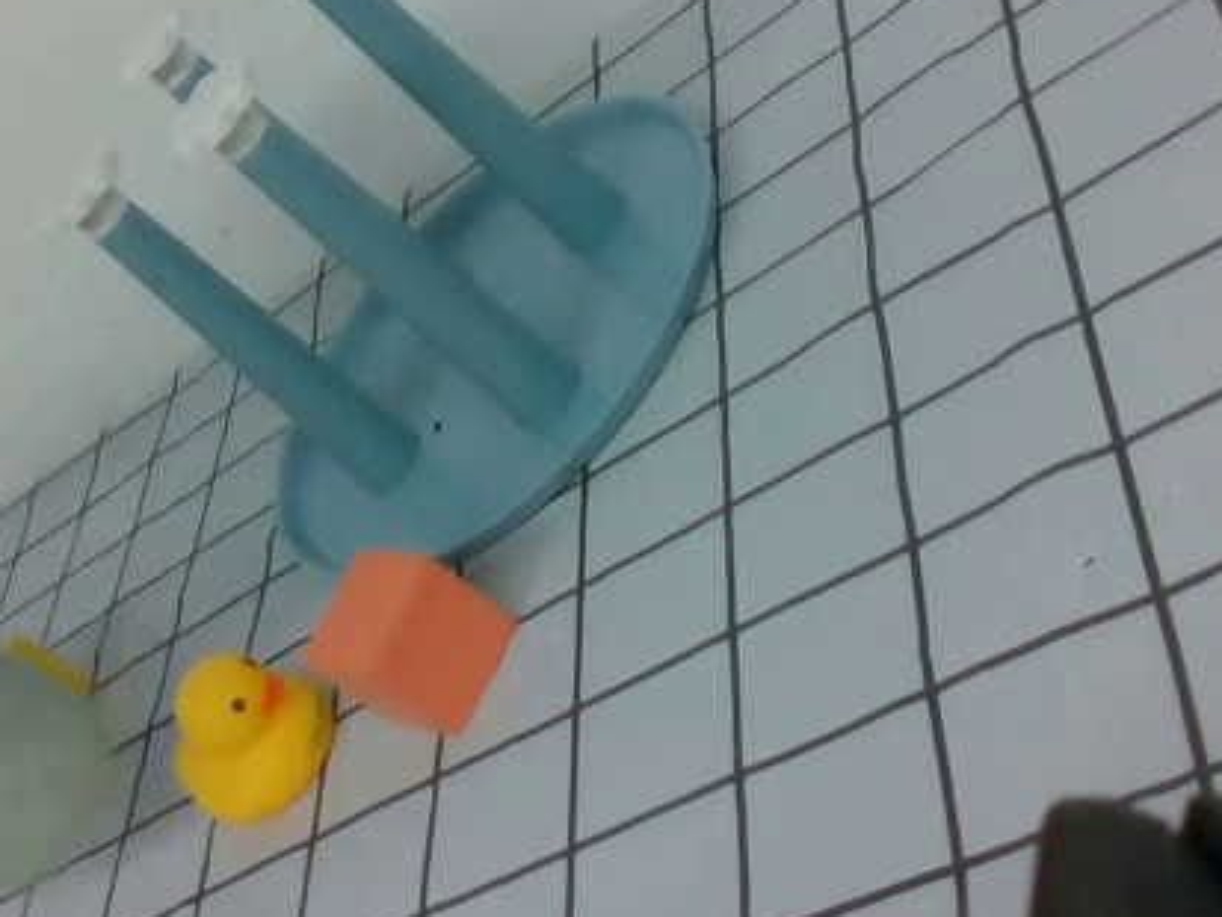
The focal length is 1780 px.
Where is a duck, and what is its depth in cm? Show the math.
Position in the image: (255, 723)
Endpoints: (254, 664), (254, 820)
Size in the image = 820 - 664 = 156 px
Physical size ~ 4.0 cm
Distance = focal length * physical size / size in the image = 1780 * 4.0 / 156 = 45.6 cm
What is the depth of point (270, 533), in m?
0.544
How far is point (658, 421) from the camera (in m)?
0.435
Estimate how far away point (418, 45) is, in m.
0.470
